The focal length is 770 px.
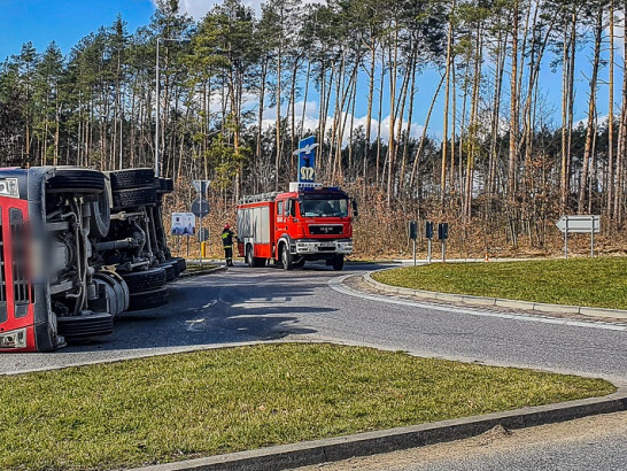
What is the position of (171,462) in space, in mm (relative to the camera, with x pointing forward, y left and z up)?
(5362, 992, -1579)

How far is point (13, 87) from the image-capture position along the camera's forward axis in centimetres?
5969

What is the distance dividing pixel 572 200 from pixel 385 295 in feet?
125

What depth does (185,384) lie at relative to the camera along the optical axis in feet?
25.8

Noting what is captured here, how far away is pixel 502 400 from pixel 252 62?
177 feet

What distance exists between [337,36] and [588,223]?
101 ft

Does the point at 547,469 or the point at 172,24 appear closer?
the point at 547,469

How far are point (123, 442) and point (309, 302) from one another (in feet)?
36.8

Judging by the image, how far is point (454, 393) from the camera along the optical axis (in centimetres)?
757

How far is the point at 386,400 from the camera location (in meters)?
7.26

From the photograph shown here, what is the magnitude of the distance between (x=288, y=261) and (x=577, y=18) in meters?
26.4

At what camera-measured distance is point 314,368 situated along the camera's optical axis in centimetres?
882

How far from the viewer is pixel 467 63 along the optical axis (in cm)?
5071

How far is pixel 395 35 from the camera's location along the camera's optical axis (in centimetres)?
5201

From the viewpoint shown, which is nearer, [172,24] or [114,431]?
[114,431]

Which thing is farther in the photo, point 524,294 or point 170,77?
point 170,77

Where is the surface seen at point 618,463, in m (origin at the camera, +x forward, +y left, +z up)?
(5.88, -2.15, -1.62)

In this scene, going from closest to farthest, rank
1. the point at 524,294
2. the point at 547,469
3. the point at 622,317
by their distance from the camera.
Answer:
the point at 547,469 → the point at 622,317 → the point at 524,294

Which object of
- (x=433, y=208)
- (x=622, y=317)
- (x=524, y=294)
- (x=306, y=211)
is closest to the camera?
(x=622, y=317)

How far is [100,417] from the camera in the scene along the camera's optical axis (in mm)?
6453

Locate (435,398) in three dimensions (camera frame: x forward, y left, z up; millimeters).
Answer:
(7366, -1105, -1491)

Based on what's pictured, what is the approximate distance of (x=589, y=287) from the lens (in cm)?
1825

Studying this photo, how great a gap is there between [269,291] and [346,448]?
44.9ft
